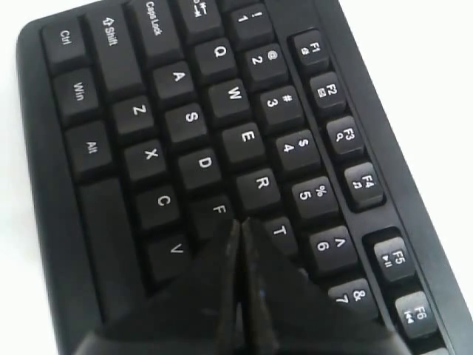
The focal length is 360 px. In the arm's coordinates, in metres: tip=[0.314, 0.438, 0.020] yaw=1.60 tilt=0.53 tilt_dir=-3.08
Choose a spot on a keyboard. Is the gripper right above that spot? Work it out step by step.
Keyboard: pixel (178, 116)
Going straight down, the gripper lands at: (240, 261)
Offset right in the image ~ -0.024 m
Offset up in the image ~ 0.054 m
Image right, in the arm's axes = (cos(yaw), sin(yaw)) = (cos(1.60), sin(1.60)) = (-0.029, 1.000)
Image up, in the arm's axes = (-sin(yaw), cos(yaw)) = (-1.000, -0.029)
Move = offset right * image right + offset up * image up = -0.024 * (-0.029, 1.000) + 0.054 * (-1.000, -0.029) = (-0.053, -0.026) m
Goal = tip + move = (0.314, 0.438) + (-0.053, -0.026) = (0.261, 0.412) m
Length of the move = sqrt((-0.053)**2 + (-0.026)**2) = 0.059 m
Lined up (within 0.02 m)? 0.059 >= 0.02, so no
